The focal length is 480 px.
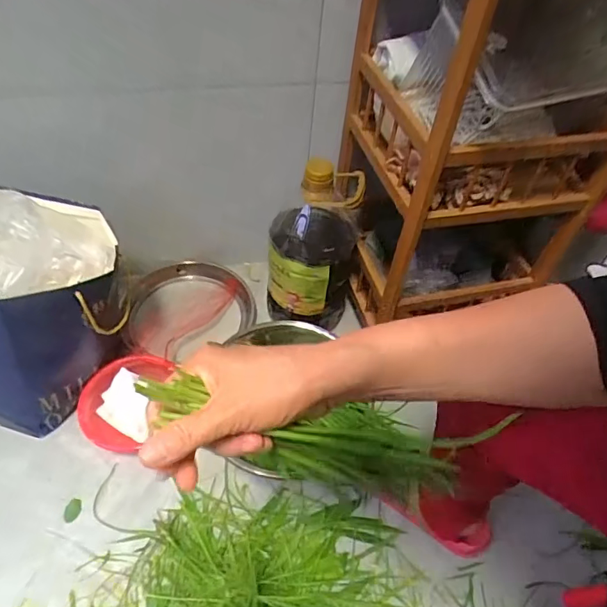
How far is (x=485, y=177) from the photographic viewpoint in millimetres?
670

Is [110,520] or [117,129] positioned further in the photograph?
[117,129]

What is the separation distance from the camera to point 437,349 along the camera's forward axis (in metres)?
0.30

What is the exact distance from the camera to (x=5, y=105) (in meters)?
0.79

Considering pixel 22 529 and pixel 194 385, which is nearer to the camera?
pixel 194 385

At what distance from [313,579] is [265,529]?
97 mm

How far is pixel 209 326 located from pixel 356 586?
0.53 metres

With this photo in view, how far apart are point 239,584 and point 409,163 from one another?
627 mm

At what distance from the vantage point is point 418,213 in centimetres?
67.5

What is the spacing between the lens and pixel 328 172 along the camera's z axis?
0.75 meters

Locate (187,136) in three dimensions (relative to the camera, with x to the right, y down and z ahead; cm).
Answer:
(-22.8, -33.0, 93.8)

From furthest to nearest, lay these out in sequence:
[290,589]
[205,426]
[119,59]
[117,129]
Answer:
[117,129] → [119,59] → [290,589] → [205,426]

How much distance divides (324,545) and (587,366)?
1.731ft

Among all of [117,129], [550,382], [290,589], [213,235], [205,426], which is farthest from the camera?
[213,235]

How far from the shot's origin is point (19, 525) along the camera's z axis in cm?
70.6

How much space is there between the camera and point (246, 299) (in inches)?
40.39

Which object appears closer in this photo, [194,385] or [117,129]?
[194,385]

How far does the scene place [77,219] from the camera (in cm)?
75.3

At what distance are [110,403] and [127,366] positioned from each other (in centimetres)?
6.8

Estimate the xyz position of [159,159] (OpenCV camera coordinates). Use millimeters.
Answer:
(-310, -310, 1021)

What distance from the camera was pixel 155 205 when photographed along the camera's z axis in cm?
118.4

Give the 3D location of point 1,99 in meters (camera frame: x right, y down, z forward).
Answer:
(-0.493, -0.333, 0.776)

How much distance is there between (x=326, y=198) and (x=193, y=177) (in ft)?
1.42
